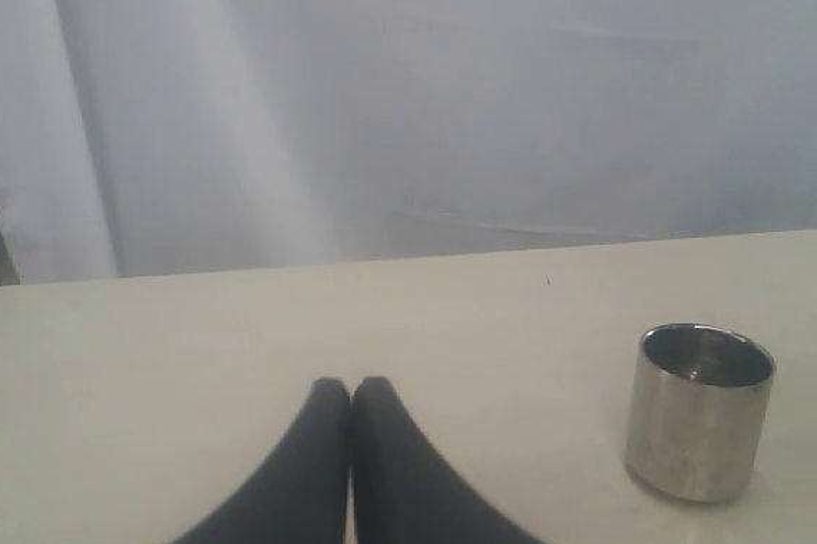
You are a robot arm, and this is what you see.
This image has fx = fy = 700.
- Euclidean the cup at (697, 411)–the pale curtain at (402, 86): 54.7 centimetres
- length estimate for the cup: 10.8 centimetres
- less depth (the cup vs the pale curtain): The cup
